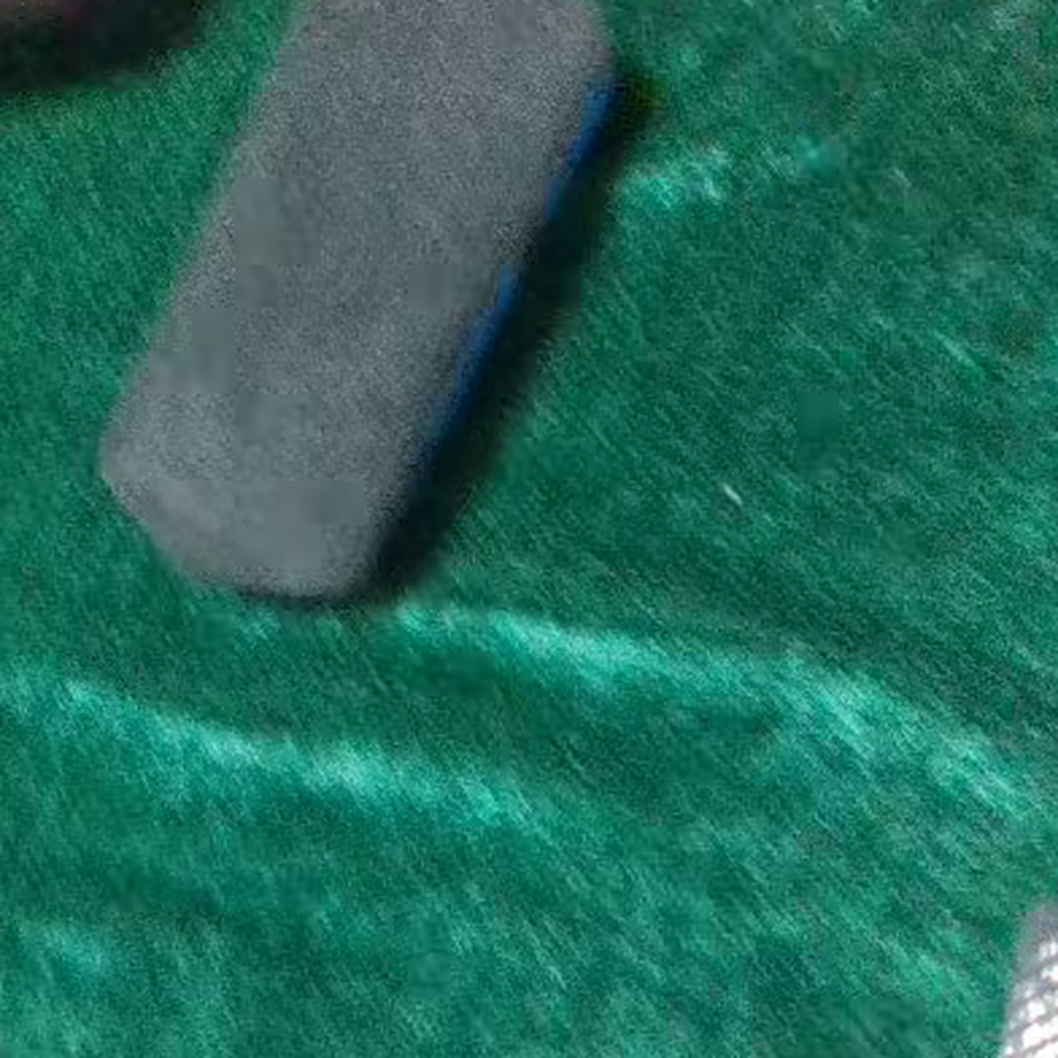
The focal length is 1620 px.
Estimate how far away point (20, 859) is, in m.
0.346
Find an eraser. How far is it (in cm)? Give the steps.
Location: (360, 271)
Opposite edges: (213, 208), (489, 332)
Apparent span = √((489 − 213)² + (332 − 208)²) = 303 px
Real span ≈ 5.3 cm
Distance from the camera = focal length × real span ÷ apparent span = 1620 × 5.3 ÷ 303 = 28.3 cm
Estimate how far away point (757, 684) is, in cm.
30.7
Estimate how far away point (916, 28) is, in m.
0.281
